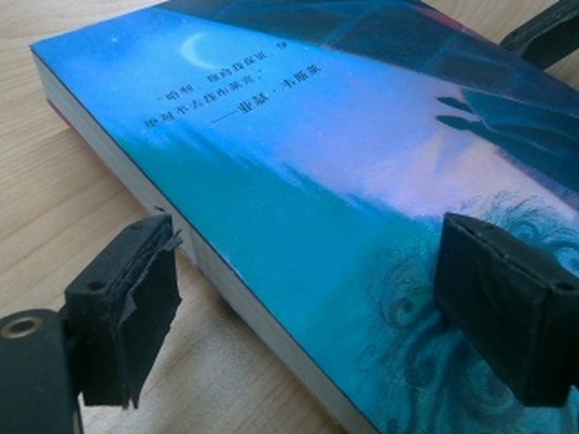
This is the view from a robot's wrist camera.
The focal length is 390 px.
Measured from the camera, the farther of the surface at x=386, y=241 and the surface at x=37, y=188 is the surface at x=37, y=188.
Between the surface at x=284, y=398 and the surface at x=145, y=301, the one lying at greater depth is the surface at x=284, y=398.
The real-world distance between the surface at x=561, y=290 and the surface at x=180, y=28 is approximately 15.4 cm.
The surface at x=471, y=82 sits 16.5 cm from the camera.
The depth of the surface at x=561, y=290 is 6.5 cm.
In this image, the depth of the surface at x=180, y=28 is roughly 15.5 cm.
